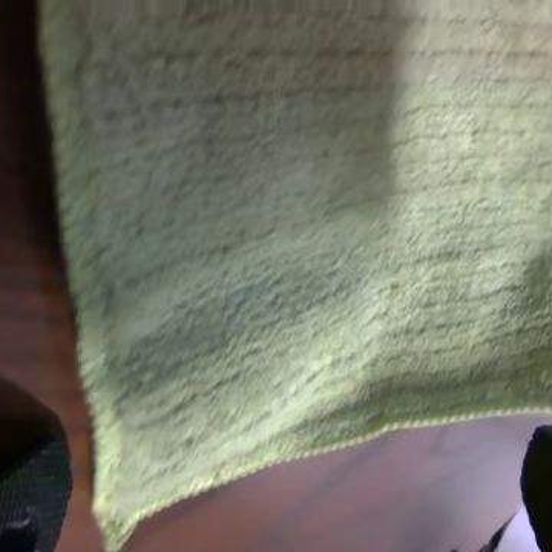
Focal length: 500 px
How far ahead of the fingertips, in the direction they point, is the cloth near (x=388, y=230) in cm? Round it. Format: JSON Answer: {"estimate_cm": 6}
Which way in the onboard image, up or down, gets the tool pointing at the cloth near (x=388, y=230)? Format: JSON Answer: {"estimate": "up"}
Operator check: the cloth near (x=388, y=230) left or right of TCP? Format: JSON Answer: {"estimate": "right"}
